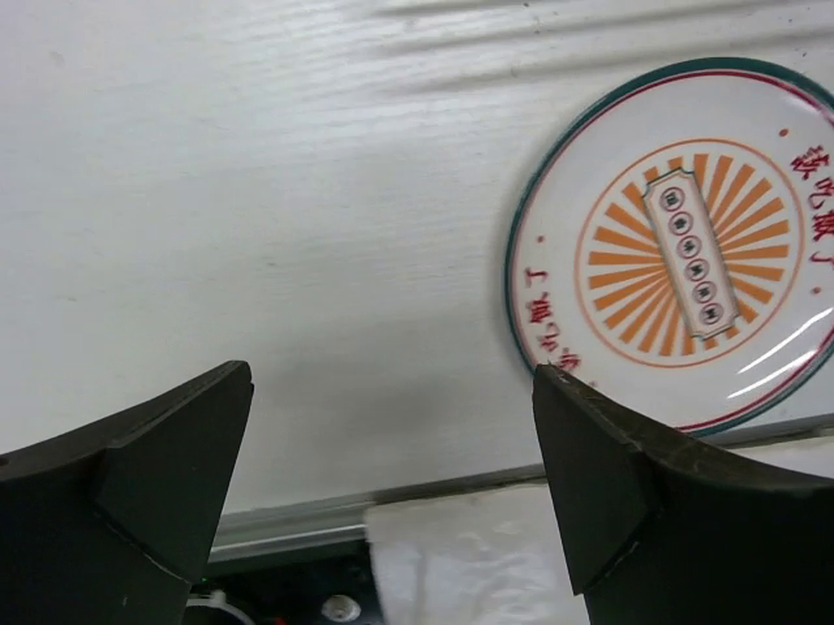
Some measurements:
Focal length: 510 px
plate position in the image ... column 686, row 248
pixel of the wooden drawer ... Wooden drawer not visible.
